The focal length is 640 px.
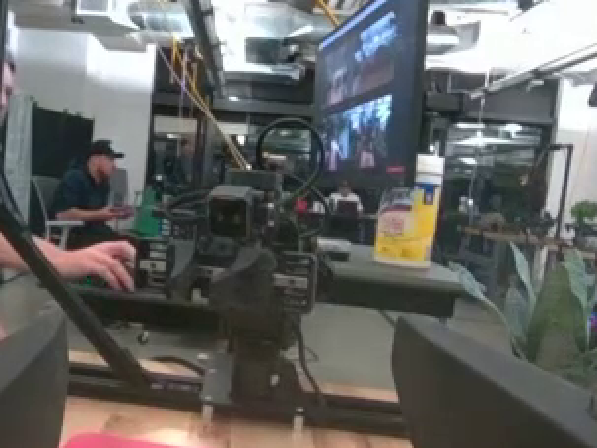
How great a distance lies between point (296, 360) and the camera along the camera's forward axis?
3.024 ft

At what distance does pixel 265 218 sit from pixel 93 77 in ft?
16.585

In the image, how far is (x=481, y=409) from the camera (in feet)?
0.284

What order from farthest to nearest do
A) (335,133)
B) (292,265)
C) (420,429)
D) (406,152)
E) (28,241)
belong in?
1. (335,133)
2. (406,152)
3. (28,241)
4. (292,265)
5. (420,429)

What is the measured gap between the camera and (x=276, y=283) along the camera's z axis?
0.623 m

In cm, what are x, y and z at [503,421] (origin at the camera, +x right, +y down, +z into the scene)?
(2.4, 2.4, 8.2)

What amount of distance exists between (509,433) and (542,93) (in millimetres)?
5965

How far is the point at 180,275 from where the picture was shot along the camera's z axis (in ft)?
1.946

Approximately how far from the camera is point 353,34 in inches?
56.29

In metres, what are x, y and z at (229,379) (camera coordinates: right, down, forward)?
(-0.091, 0.200, 0.816)

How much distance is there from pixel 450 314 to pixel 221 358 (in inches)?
18.50

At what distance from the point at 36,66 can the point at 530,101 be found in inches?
161.46

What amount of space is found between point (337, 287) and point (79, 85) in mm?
4657

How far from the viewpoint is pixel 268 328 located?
772 mm

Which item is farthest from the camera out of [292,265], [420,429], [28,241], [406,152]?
[406,152]

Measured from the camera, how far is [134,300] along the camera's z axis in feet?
3.701

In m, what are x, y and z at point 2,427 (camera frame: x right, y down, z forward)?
(-0.034, 0.024, 0.069)

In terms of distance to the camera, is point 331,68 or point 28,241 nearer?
point 28,241

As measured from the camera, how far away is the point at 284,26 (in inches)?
209.11

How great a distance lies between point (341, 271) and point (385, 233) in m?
0.162

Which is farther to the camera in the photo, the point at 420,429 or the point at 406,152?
the point at 406,152

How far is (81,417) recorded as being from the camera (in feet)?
2.259
